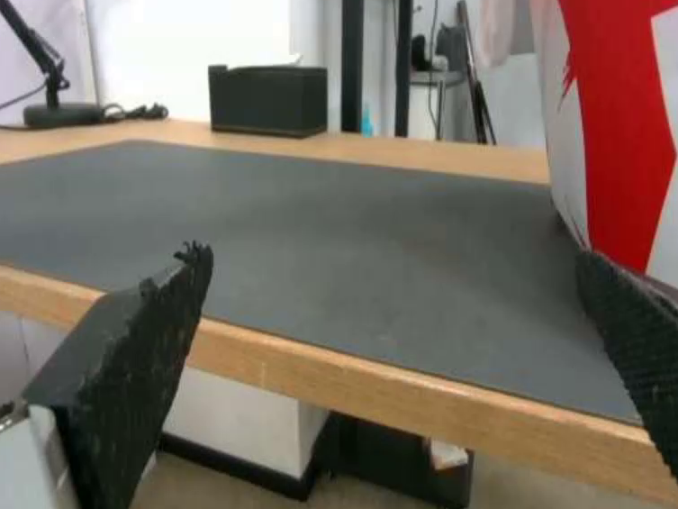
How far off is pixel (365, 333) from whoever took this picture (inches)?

The depth of pixel (365, 333) is 9.8 in.

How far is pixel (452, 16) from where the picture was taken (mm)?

The camera is separated from pixel (452, 16) by 2668 mm.

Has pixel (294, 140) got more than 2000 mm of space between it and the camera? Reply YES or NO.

NO

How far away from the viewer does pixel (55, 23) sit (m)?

Measured from the camera, pixel (55, 23) is 1.077 m away.

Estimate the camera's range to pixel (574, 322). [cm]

Seen from the camera, pixel (574, 322) lies at a depth of 25.3 cm.

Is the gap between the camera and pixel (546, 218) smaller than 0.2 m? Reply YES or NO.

NO

